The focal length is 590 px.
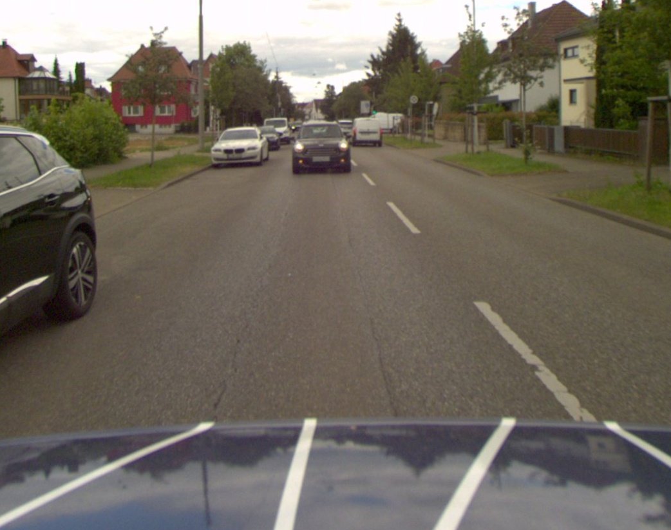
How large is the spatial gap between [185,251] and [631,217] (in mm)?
6997

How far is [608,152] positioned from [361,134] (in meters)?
17.8

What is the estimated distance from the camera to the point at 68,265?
15.6ft

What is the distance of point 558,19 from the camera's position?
46.9 metres

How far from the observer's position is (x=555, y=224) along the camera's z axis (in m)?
9.79

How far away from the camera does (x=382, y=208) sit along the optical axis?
11.1 m

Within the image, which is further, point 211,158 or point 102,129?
point 211,158

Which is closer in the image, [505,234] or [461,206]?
[505,234]

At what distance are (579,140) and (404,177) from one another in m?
7.57

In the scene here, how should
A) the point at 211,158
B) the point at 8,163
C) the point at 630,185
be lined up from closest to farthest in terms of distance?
the point at 8,163, the point at 630,185, the point at 211,158

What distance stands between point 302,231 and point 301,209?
203 centimetres

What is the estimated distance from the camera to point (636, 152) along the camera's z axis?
1675 cm

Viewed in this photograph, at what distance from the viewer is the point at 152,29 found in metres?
18.4

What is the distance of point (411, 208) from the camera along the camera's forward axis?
36.6ft

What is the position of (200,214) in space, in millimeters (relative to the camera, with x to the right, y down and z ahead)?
(-2592, -961, 11111)

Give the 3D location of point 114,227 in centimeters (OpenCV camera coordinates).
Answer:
(-388, -65, 1018)

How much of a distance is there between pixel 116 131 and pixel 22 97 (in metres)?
64.1

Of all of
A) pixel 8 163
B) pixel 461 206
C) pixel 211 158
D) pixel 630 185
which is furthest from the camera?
pixel 211 158

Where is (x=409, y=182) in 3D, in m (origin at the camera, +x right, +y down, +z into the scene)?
(1.92, -2.21, 15.60)

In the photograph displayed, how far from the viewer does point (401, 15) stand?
242ft

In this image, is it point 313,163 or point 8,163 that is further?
point 313,163

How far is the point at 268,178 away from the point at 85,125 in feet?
27.1

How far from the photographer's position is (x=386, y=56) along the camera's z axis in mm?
74442
